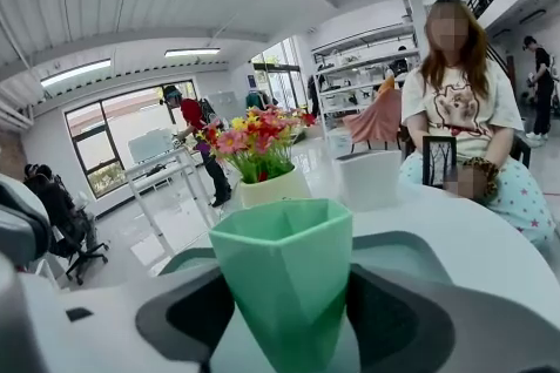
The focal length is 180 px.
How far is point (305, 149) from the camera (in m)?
3.48
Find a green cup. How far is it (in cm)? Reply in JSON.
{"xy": [283, 255], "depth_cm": 5.5}
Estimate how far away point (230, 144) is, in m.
0.21
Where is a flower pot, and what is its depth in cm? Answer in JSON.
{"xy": [290, 187], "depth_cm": 28.1}
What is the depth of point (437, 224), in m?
0.18
